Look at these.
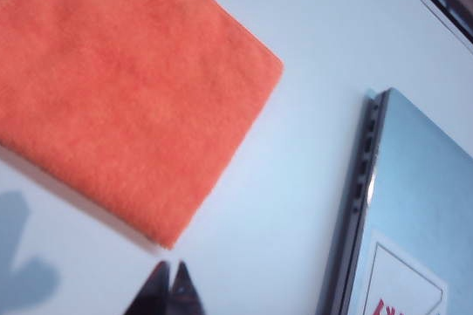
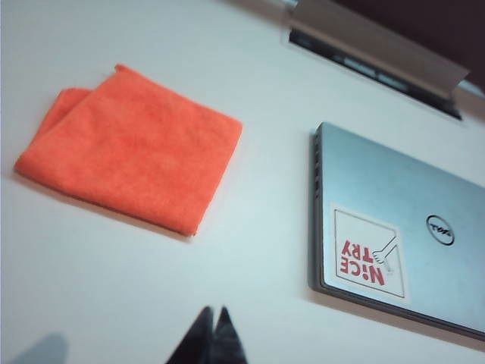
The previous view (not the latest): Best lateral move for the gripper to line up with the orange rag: left.
